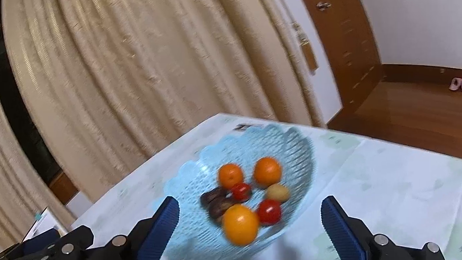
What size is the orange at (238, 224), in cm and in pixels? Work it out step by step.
Physical span ≈ 3.9 cm
Opposite edges: (222, 215), (257, 235)
Span in pixels = √((257 − 222)² + (235 − 215)²) = 40 px
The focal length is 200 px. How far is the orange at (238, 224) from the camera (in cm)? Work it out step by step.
Depth = focal length × physical span / span in pixels = 200 × 3.9 / 40 = 19.5 cm
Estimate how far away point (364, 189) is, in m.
0.186
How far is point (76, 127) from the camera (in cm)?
56.8
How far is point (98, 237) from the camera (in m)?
0.352
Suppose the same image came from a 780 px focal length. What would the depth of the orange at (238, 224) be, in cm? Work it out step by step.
Depth = focal length × physical span / span in pixels = 780 × 3.9 / 40 = 76.0 cm
